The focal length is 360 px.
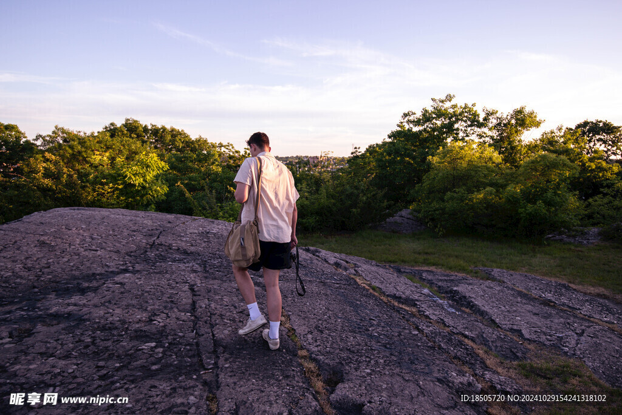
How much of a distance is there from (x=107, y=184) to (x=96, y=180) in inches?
18.9

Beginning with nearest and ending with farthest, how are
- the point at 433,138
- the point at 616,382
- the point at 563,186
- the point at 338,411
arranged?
the point at 338,411, the point at 616,382, the point at 563,186, the point at 433,138

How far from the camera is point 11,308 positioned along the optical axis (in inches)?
139

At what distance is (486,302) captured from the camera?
5.82 m

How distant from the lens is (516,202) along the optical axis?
1205 cm

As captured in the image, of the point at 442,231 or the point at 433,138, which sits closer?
the point at 442,231

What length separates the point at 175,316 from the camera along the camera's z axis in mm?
3605

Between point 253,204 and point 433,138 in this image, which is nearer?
point 253,204

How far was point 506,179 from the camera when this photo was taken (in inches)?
516

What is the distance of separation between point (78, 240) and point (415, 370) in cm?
517

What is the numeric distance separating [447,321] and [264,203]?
10.8 feet

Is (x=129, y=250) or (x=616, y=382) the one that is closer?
(x=616, y=382)

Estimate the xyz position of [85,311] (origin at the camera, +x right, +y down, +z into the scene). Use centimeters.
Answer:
(-220, 101, 347)

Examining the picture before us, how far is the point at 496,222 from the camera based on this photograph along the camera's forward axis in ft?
41.5

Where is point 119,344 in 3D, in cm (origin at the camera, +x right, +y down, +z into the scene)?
(-163, 116, 304)

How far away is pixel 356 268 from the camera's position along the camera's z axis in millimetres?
6754

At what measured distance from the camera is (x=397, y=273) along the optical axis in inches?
294

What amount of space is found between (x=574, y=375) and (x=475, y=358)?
1057 millimetres

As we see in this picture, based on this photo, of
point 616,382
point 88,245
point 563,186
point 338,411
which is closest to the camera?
point 338,411

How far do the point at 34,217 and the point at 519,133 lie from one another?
21964 millimetres

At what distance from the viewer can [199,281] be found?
4699 mm

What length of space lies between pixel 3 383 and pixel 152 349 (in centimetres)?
96

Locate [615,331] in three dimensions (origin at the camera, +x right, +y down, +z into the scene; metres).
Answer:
(4.54, 1.85, 5.32)
